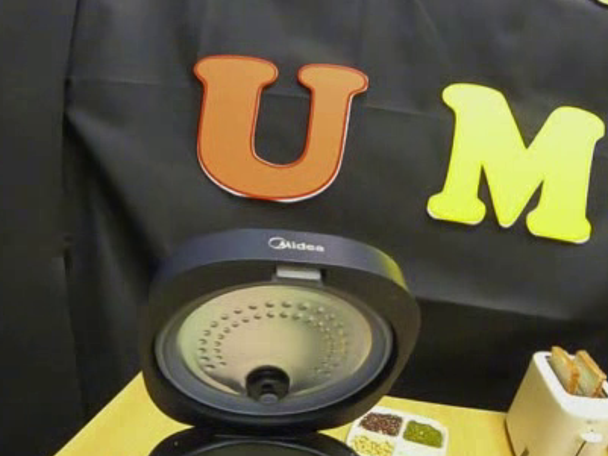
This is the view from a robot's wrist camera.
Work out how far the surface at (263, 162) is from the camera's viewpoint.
89.3cm
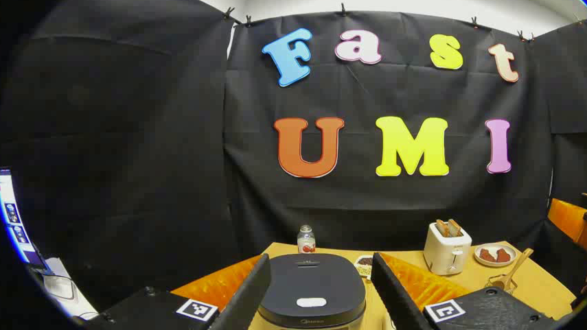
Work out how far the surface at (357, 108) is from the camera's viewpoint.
92.0cm
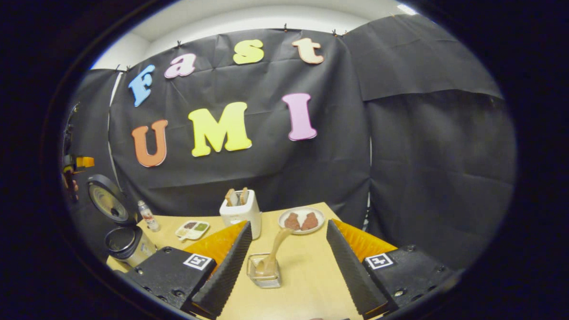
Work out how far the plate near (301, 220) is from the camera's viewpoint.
62.1cm
